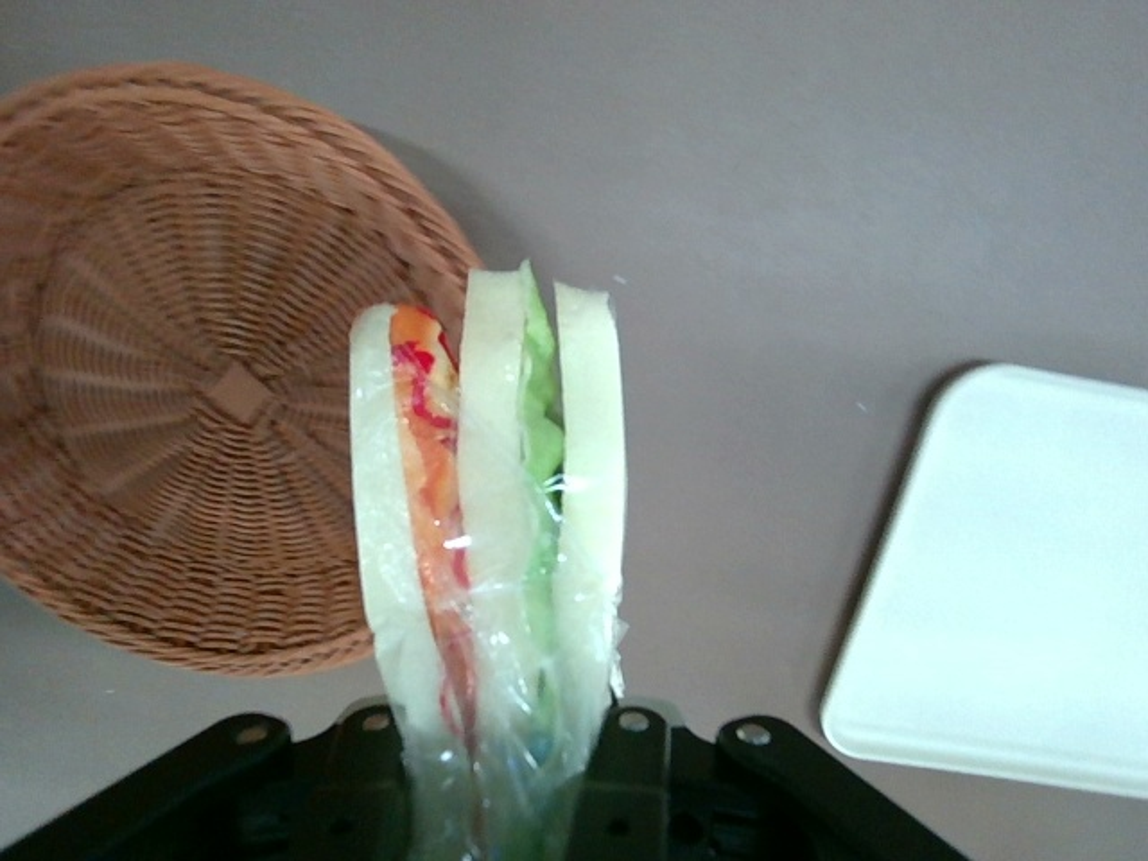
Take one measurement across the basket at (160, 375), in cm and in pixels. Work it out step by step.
Real size ≈ 28.7 cm
Edges: (239, 78), (239, 673)
Size in the image = 673 - 78 = 595 px
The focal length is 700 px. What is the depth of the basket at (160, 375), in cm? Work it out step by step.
Distance = focal length × real size / size in the image = 700 × 28.7 / 595 = 33.8 cm
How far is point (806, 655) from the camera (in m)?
0.437
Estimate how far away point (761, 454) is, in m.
0.391
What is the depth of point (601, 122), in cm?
33.2
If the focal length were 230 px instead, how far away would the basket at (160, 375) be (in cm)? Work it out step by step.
Distance = focal length × real size / size in the image = 230 × 28.7 / 595 = 11.1 cm
